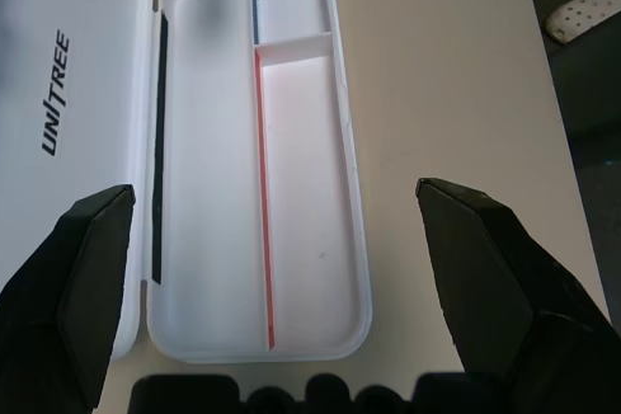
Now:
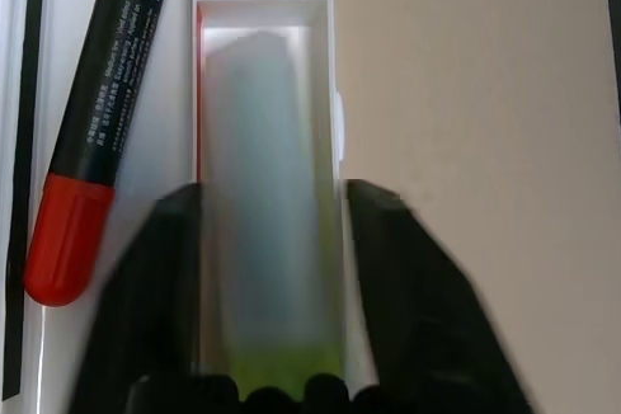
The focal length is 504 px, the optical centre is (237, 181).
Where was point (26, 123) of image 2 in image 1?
[160, 128]
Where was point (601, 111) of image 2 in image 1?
[536, 79]
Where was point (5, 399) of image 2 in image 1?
[153, 281]
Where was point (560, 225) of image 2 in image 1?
[514, 154]
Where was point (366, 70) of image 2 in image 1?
[367, 76]
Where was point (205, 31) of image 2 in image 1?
[262, 67]
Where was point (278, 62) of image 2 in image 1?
[309, 77]
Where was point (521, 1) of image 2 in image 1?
[471, 20]
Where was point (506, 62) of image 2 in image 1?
[463, 58]
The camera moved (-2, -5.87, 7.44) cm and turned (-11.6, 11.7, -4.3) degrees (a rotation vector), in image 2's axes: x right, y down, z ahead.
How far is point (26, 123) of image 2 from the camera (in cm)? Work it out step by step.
Match in image 1: (160, 128)
Lens distortion: small
Corrected for the turn = (160, 128) rotated by (11.6, -11.7, 4.3) degrees = (52, 4)
Parallax in y = 4 - 123 = -119 px
Pixels from centre = 4 - 181 = -177 px
Depth = (focal length * move down - pixels from centre * move ahead) / parallax = (504 * (-5.87) - (-177) * 7.44) / (-119) = (-2958.48 - (-1316.88)) / (-119) = -1641.6 / (-119) = 13.8 cm
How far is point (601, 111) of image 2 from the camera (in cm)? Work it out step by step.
Match in image 1: (536, 79)
Lens distortion: small
Corrected for the turn = (536, 79) rotated by (11.6, -11.7, 4.3) degrees = (432, 1)
Parallax in x = 432 - 601 = -169 px
Pixels from centre = 432 - 237 = 195 px
Depth = (focal length * move right - pixels from centre * move ahead) / parallax = (504 * (-2) - 195 * 7.44) / (-169) = (-1008 - 1450.8) / (-169) = -2458.8 / (-169) = 14.5 cm
